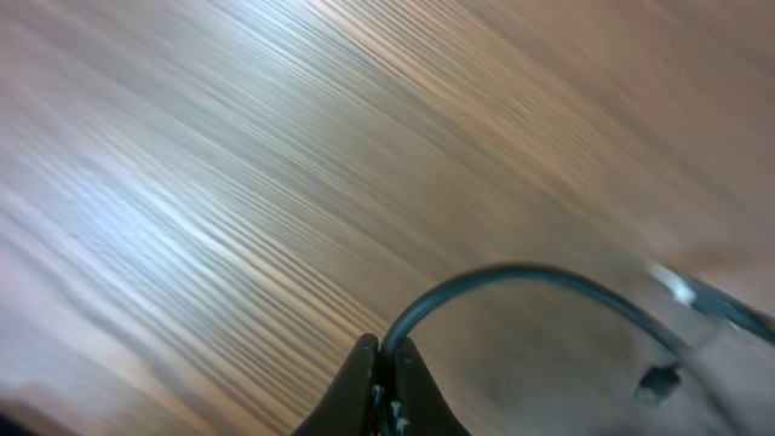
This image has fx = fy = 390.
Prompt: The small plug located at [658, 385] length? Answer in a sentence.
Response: The span of the small plug located at [658, 385] along its longest direction is 3 centimetres.

